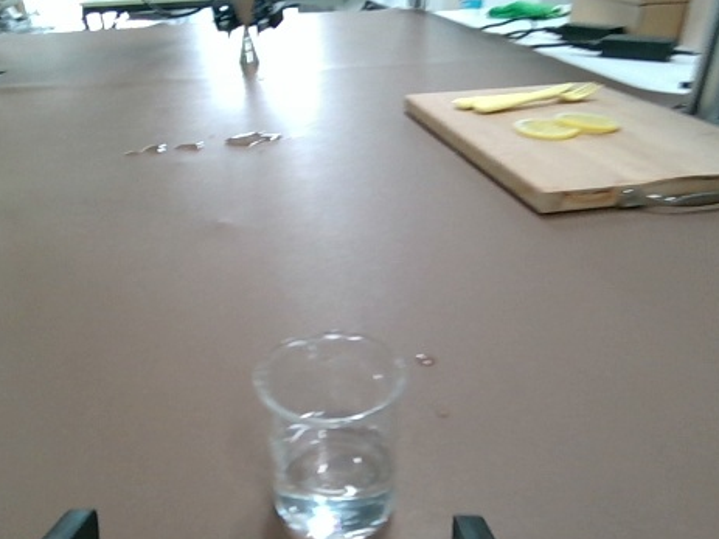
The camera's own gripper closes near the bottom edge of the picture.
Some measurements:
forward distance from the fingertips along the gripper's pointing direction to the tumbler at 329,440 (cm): 4.1
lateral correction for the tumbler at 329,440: right
